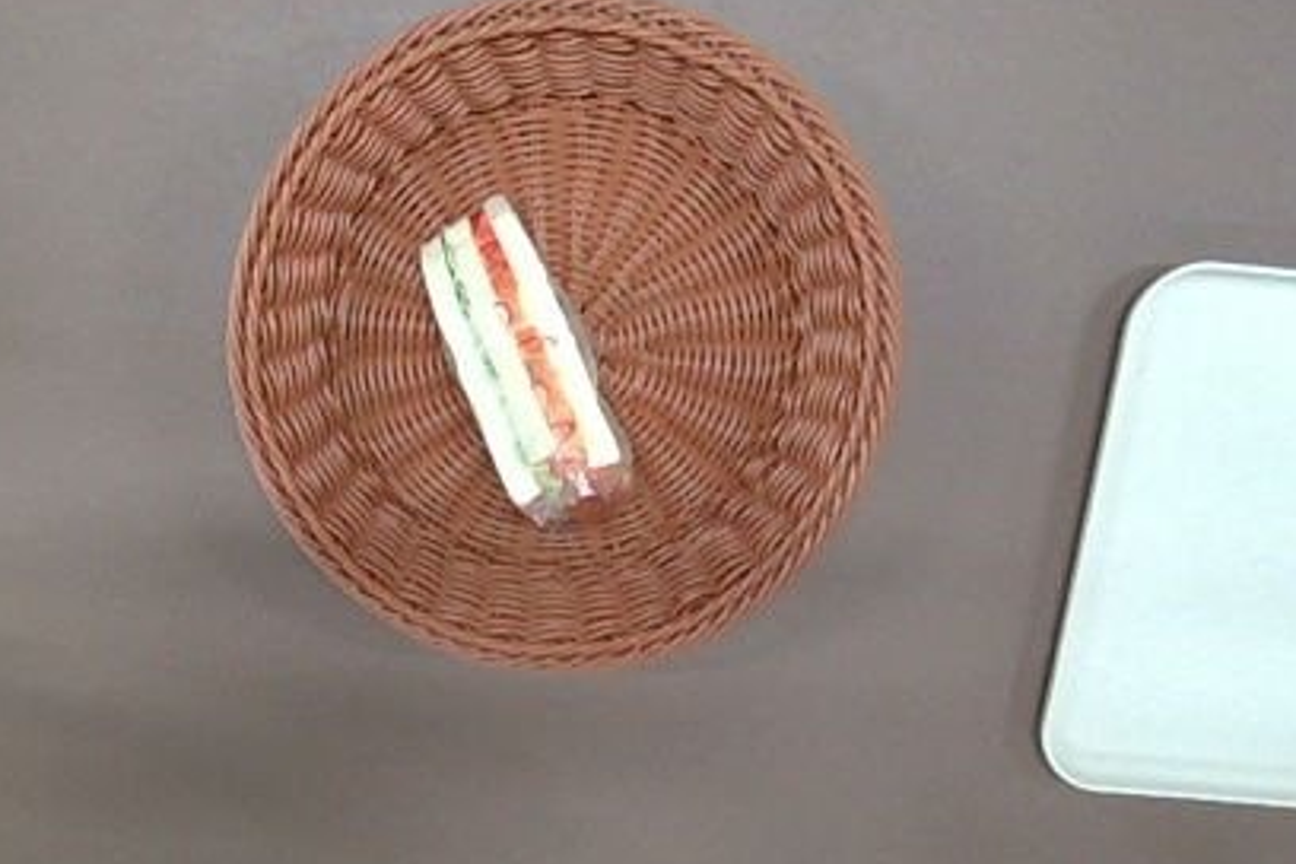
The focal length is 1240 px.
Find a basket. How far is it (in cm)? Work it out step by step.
Position in the image: (697, 201)
Edge pixels: (413, 634), (717, 26)
Size in pixels = sqrt((717 - 413)^2 + (634 - 26)^2) = 680 px
True size: about 29.2 cm
Depth = focal length * true size / size in pixels = 1240 * 29.2 / 680 = 53.2 cm
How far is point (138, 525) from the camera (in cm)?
62.3
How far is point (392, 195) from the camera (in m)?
0.565
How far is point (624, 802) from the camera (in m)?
0.654
